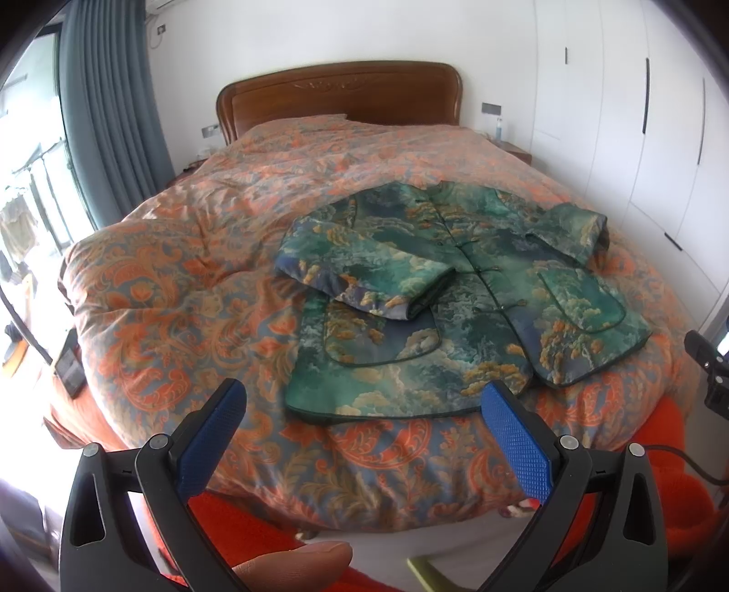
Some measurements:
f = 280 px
[request] Range to the orange quilt @ column 191, row 282 (mm)?
[reply] 464 mm
[request] How far away does the green patterned jacket @ column 455, row 292 sit from the point where this was shot (mm)?
[reply] 374 mm
[request] Can you see whether point column 397, row 417 or point column 565, row 185 is farther from the camera?
[reply] Point column 565, row 185
[request] Point column 166, row 318 is how far from the camera (mm)?
[reply] 352 mm
[request] I'm trying to figure out if point column 386, row 136 or point column 548, row 394 is closer to the camera. Which?
[reply] Point column 548, row 394
[request] Estimate the distance from the camera to point column 414, row 440. Report lengths in mm.
[reply] 260 mm
